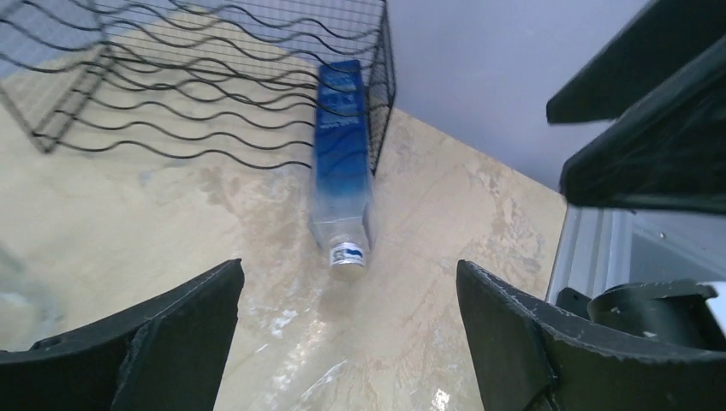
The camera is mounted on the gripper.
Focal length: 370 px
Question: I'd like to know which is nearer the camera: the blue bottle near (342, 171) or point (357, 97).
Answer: Should be the blue bottle near (342, 171).

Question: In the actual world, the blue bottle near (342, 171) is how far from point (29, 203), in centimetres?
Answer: The distance is about 31.4 cm.

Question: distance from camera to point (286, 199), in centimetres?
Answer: Looks like 42.8 cm.

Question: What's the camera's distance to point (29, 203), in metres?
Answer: Somewhere near 0.363 m.

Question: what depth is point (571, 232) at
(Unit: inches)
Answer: The camera is 19.2 in from point (571, 232).

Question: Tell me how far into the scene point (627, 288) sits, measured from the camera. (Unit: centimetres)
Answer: 27.7 cm.

